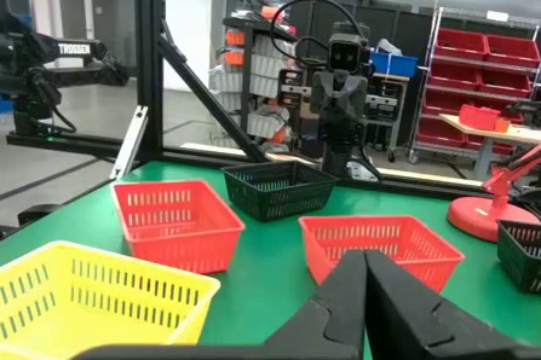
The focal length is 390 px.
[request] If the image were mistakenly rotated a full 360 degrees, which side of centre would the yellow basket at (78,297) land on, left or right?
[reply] left
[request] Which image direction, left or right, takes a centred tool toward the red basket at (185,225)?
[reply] left
